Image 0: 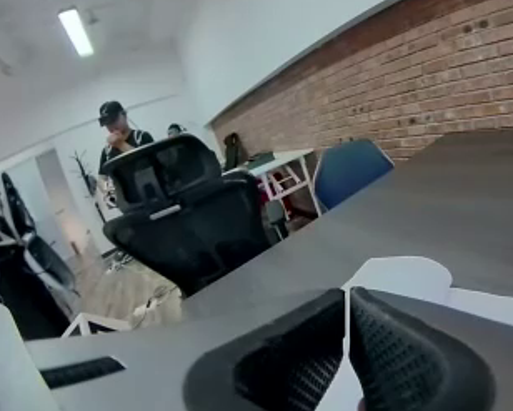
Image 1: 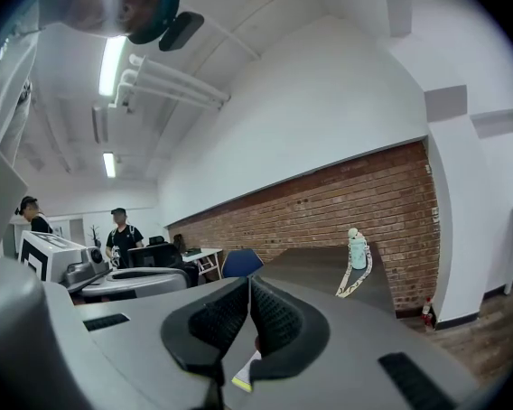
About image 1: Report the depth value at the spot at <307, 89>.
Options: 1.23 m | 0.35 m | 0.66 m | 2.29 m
1.23 m
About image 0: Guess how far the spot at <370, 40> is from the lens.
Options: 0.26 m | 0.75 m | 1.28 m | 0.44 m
1.28 m
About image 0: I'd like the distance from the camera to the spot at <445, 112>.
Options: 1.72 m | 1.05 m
1.05 m
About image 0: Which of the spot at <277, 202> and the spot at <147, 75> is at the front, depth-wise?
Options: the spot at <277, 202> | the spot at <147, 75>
the spot at <277, 202>
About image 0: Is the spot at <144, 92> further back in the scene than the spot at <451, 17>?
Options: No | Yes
Yes
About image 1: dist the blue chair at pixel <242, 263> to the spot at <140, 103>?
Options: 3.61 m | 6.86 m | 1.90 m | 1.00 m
3.61 m
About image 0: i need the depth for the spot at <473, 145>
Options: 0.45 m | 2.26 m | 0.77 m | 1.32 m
0.77 m
